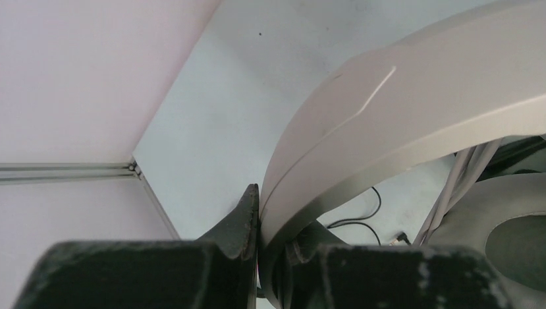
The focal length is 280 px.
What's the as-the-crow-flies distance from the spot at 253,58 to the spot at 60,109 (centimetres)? Best guess: 38.9 cm.
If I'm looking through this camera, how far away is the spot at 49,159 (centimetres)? Looks like 61.9 cm.
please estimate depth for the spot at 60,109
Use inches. The spot at 60,109 sits about 21.8 in away.
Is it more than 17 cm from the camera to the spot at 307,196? No.
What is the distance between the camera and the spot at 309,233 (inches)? 3.2 in.
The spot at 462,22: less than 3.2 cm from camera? No.
